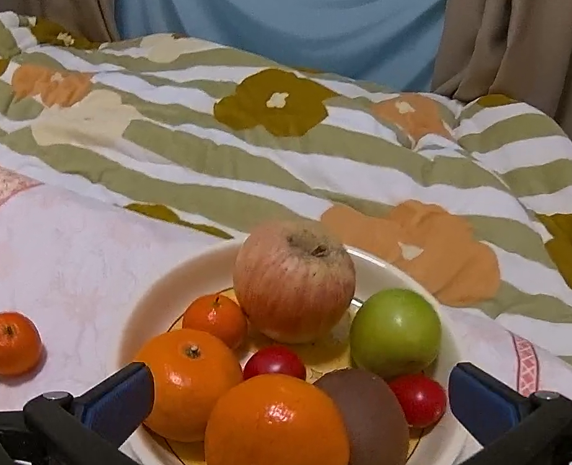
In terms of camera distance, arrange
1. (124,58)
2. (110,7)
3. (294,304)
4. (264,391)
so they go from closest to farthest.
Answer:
(264,391), (294,304), (124,58), (110,7)

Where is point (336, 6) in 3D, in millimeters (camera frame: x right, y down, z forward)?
(156, -716, 1333)

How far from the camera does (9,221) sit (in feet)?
1.159

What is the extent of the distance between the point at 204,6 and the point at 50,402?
1.595m

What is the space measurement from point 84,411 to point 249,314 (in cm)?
16.9

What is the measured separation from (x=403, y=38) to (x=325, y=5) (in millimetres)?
264

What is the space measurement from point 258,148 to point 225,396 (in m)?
0.696

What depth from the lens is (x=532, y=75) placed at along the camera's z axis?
1.022 m

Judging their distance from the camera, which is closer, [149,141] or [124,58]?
[149,141]

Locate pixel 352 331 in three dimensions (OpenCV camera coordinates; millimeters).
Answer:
(38, 56, 260)

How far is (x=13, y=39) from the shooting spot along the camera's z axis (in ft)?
3.697

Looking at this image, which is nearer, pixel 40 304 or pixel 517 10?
pixel 40 304

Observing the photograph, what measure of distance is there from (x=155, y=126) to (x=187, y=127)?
71 millimetres

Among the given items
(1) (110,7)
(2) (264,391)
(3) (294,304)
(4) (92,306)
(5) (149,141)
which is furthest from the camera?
(1) (110,7)

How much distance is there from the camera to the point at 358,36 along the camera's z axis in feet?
4.483

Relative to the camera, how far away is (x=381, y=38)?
1353mm

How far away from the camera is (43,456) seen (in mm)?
77

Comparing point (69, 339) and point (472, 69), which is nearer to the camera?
point (69, 339)

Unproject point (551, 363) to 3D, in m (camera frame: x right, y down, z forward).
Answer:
(0.188, 0.090, 0.278)

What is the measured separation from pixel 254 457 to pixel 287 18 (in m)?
1.457

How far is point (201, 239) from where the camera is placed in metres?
0.373

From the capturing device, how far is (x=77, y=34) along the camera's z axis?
1.444 meters

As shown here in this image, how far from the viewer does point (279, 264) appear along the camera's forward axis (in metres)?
0.245
